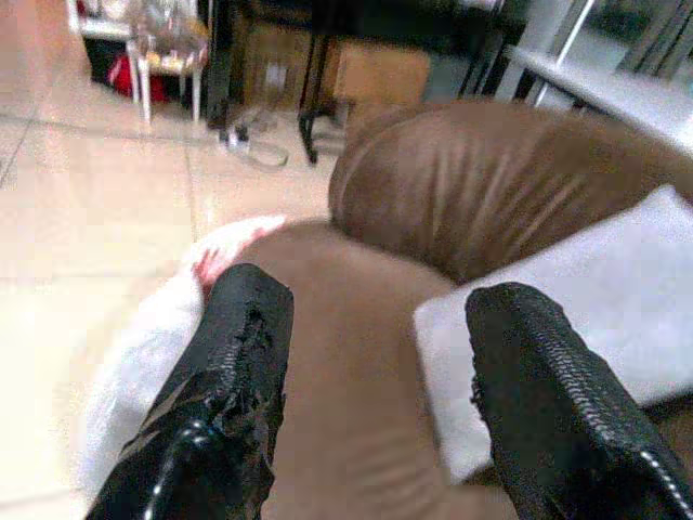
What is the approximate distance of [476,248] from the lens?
82.1 centimetres

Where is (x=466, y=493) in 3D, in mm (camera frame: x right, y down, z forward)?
(138, 277, 516)

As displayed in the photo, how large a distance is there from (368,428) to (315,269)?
1.009 feet

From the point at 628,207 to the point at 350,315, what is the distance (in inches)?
17.78

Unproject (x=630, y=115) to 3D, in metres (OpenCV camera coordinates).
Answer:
(0.551, -0.276, 0.860)

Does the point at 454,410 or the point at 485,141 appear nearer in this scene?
the point at 454,410

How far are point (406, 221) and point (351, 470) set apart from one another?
48.4 centimetres

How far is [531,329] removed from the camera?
7.7 centimetres

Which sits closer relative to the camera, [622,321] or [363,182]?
[622,321]

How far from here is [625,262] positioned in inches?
20.18

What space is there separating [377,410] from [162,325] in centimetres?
32.6

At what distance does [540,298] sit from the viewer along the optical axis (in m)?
0.09

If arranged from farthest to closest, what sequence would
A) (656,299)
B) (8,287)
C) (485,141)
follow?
(8,287) → (485,141) → (656,299)

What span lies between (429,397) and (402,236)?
1.215 ft

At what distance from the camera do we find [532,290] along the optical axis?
3.52 inches

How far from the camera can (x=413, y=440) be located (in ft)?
1.82

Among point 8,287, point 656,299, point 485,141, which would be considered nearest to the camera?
point 656,299

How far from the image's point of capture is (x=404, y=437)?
21.86 inches

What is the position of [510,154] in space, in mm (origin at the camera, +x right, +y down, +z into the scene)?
(290, -182, 788)

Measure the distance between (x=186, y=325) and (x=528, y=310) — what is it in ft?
2.12

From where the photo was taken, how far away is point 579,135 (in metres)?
0.76

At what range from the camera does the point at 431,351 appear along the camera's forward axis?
0.60 metres

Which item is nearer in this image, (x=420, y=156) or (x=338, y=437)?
(x=338, y=437)
